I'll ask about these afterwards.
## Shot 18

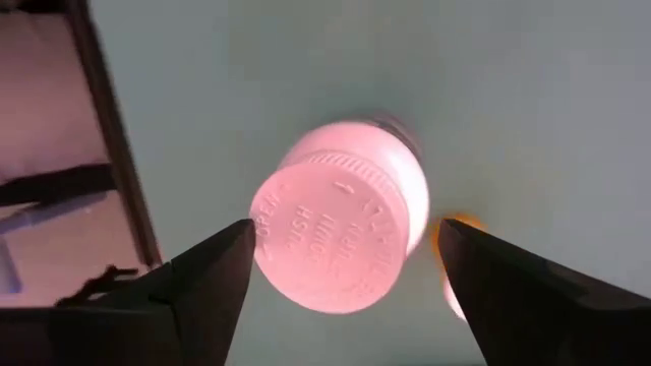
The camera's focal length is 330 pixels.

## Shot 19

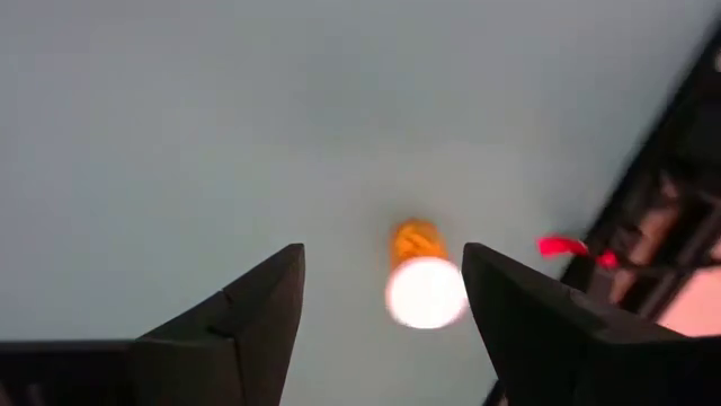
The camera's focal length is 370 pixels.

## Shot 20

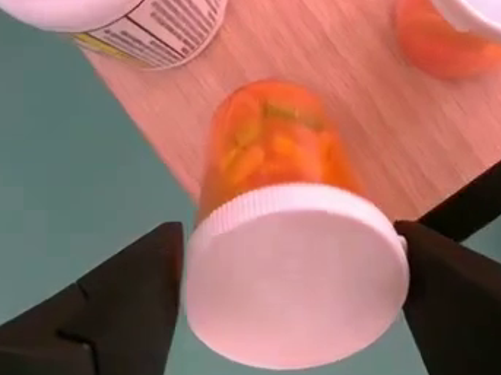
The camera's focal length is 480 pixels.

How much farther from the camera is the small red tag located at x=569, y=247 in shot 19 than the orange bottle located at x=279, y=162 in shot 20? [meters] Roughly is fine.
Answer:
0.15
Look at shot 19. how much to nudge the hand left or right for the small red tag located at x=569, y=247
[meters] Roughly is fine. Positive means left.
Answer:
-0.14
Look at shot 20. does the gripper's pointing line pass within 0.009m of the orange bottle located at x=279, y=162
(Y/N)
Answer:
N
